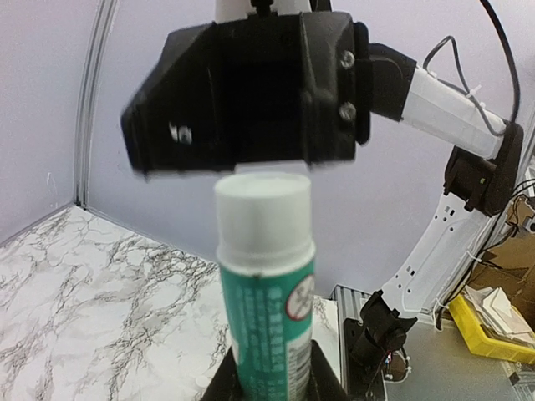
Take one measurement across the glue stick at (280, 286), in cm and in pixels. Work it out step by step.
True span ≈ 1.7 cm
Edges: (224, 288), (314, 285)
Span in pixels = √((314 − 224)² + (288 − 285)²) = 90 px
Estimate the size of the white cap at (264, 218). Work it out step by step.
True span ≈ 1.7 cm
Edges: (263, 173), (267, 273)
Span in pixels = √((267 − 263)² + (273 − 173)²) = 100 px
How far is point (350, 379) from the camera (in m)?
0.405
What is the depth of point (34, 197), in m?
0.498
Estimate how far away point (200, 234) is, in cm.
66.1
